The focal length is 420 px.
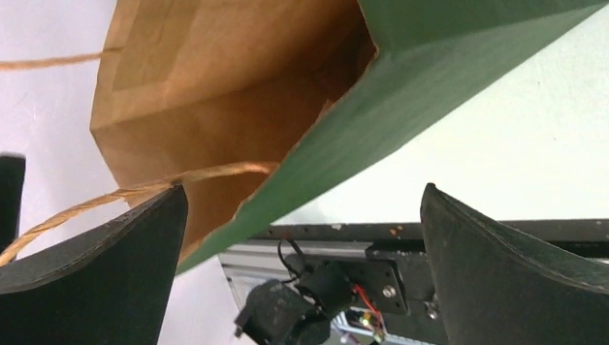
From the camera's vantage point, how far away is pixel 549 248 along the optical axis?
0.09 metres

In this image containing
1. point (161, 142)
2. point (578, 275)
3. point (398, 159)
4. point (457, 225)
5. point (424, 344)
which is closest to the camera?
point (578, 275)

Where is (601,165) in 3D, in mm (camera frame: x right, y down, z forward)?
(225, -5, 313)

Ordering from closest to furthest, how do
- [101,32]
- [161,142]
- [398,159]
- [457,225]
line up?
[457,225] → [161,142] → [398,159] → [101,32]

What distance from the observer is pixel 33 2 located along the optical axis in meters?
0.63

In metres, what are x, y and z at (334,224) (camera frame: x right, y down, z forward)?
(0.039, 0.067, 0.550)

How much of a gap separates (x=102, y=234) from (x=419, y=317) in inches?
17.89

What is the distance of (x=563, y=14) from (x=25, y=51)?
0.69 metres

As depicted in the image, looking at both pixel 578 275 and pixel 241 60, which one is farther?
pixel 241 60

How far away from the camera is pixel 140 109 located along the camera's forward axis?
27.5cm

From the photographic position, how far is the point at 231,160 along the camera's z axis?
309 millimetres

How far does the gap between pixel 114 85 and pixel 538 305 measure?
0.24 meters

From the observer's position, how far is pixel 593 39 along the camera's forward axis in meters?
0.29

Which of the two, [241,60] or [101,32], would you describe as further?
[101,32]

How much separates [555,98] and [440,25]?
0.750 feet

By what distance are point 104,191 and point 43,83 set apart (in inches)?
7.40

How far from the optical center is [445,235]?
0.412 feet

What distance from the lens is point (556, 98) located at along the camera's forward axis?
318 mm

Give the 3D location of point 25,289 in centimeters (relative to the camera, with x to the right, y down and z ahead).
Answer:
(-4.5, 1.9, 6.8)

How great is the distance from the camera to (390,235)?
0.49 m

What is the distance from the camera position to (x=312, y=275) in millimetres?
545

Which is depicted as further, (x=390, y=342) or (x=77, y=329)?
(x=390, y=342)

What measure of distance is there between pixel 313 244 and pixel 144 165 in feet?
1.14
